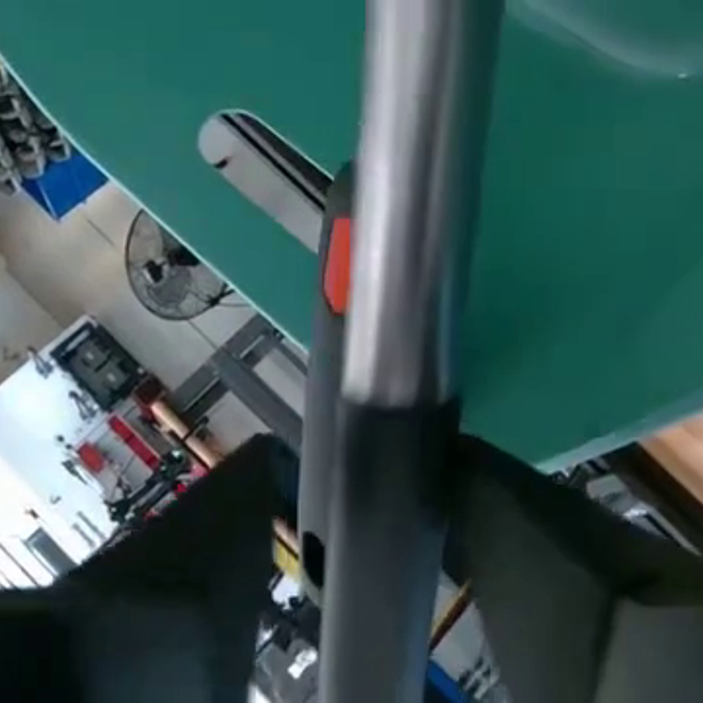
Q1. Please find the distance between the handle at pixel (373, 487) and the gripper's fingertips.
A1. 1.3 cm.

